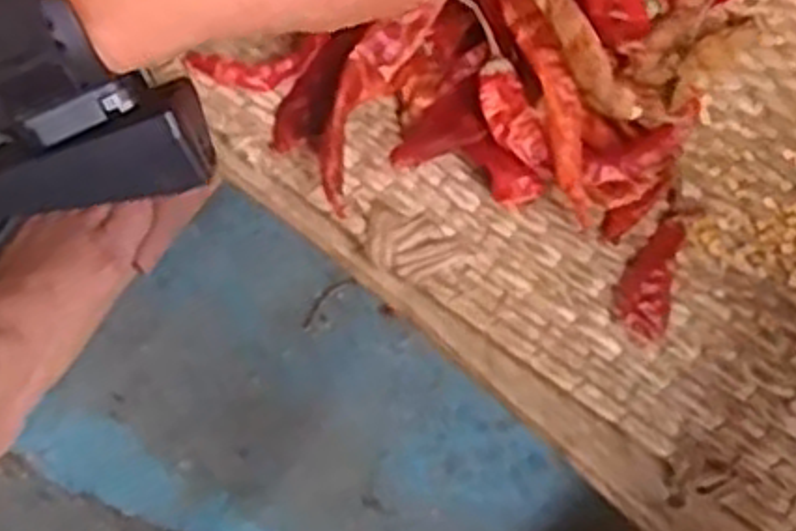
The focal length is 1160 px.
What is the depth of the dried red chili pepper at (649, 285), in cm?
37.8
